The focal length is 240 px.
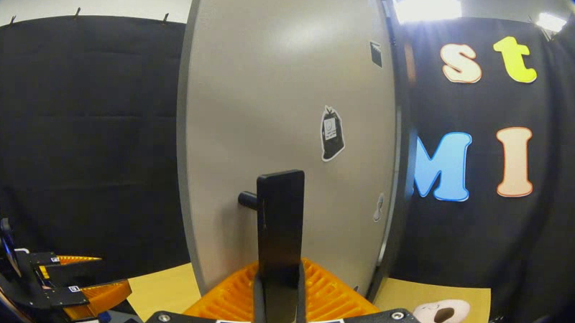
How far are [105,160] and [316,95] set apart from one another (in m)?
0.63

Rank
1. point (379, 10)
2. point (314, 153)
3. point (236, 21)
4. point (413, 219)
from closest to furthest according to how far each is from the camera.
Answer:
1. point (236, 21)
2. point (314, 153)
3. point (379, 10)
4. point (413, 219)

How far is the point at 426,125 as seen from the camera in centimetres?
78.8

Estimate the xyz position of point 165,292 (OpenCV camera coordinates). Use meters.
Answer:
(-0.390, 0.489, 0.551)

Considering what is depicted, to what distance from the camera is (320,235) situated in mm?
217

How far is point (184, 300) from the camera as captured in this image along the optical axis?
0.53 meters

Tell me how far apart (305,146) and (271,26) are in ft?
0.36

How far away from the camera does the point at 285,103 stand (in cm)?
16.3

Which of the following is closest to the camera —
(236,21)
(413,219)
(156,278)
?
(236,21)

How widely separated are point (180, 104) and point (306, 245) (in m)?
0.17

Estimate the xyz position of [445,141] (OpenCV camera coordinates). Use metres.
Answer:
(0.610, -0.082, 0.732)

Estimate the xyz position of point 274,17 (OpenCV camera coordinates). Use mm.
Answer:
(-9, -128, 146)

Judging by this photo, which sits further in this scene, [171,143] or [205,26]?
[171,143]

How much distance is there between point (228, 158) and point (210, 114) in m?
0.03

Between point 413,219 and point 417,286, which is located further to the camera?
point 413,219

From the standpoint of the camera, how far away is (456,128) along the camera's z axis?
0.71 meters

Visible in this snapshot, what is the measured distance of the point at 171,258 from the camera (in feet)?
2.29

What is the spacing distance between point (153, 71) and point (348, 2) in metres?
0.66

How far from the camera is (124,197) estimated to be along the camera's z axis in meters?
0.56

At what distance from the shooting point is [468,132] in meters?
0.67

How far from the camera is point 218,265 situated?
4.84 inches

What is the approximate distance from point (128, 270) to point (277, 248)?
76.2 cm

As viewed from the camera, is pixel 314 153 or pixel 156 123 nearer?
pixel 314 153
